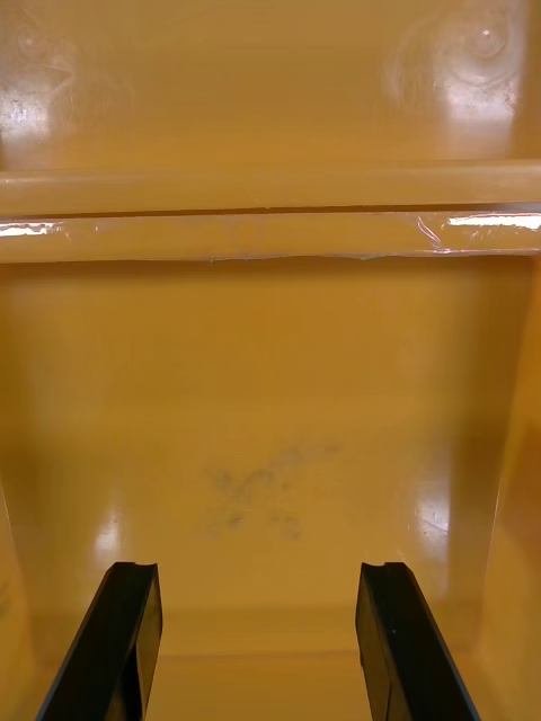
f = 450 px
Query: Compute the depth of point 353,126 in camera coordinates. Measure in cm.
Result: 21.1 centimeters.
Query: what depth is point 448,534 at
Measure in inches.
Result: 11.1 inches.
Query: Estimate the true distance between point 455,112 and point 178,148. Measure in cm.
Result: 13.4 centimeters.
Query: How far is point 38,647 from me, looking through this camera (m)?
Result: 0.295 meters.
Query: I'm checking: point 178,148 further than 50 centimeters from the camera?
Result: No.
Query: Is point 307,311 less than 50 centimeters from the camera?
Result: Yes.
